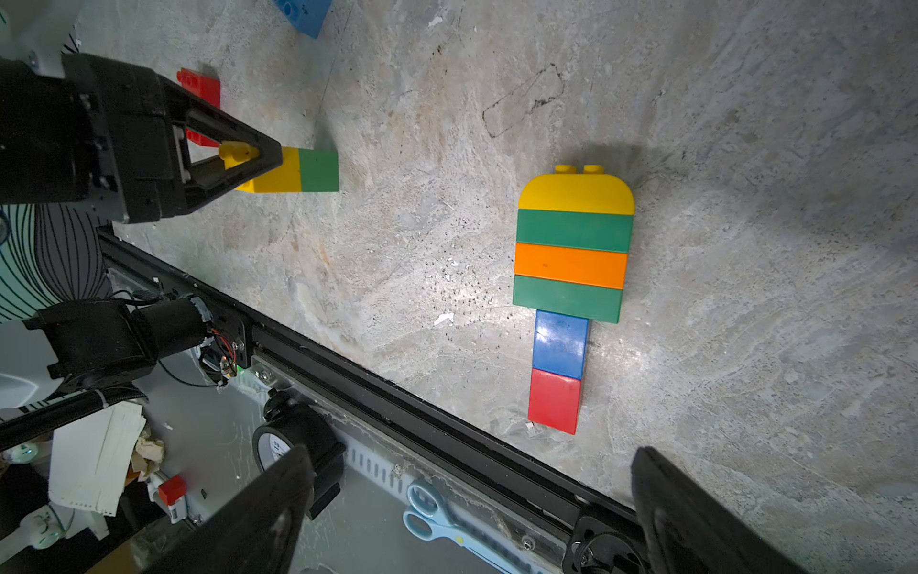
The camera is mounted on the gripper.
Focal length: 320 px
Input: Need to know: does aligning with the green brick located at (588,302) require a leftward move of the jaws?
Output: No.
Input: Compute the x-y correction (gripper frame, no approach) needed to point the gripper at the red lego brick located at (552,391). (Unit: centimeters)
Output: It's 5.5 centimeters right and 6.6 centimeters down in the gripper's frame.
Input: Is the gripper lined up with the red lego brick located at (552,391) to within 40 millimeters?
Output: No.
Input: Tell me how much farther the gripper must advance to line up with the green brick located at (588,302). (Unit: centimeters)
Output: 10.3 centimeters forward.
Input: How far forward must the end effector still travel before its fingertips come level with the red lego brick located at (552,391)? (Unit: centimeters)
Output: Roughly 9.8 centimeters ahead of the tips.
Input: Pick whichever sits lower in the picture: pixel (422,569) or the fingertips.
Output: In the picture, pixel (422,569) appears lower than the fingertips.
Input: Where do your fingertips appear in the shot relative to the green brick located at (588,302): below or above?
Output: The fingertips appear below the green brick located at (588,302) in the shot.
